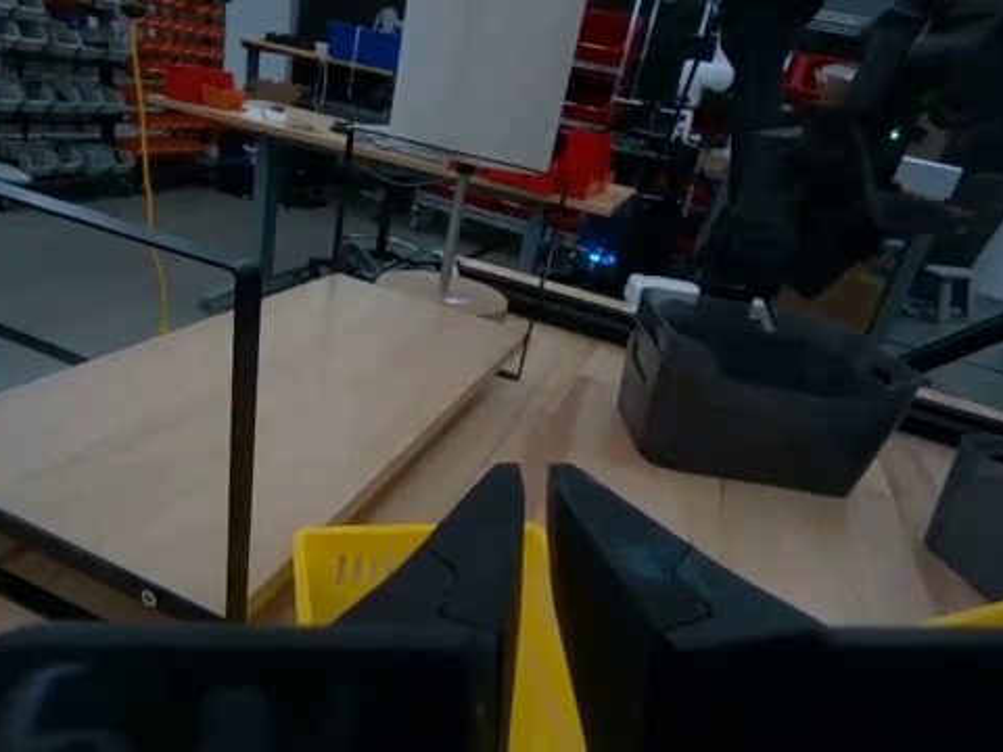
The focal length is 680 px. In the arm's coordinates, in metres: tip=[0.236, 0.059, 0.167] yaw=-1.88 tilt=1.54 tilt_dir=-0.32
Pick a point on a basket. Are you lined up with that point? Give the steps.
Basket: at (759, 397)
Where the gripper would land if lowered straight down: below the picture
Gap right in the picture ≈ 0.215 m
Gap up in the picture ≈ 0.358 m
Picture right, in the arm's axes = (cos(yaw), sin(yaw)) = (cos(-1.88), sin(-1.88)) = (-0.304, -0.953)
Picture up, in the arm's axes = (-sin(yaw), cos(yaw)) = (0.953, -0.304)
Move = gap right × picture right + gap up × picture up = 0.215 × (-0.304, -0.953) + 0.358 × (0.953, -0.304) = (0.276, -0.314) m
Goal = tip + move = (0.236, 0.059) + (0.276, -0.314) = (0.512, -0.255) m
Length of the move = √(0.276² + (-0.314)²) = 0.418 m
Lined up (within 0.02 m)? 0.418 ≥ 0.02, so no
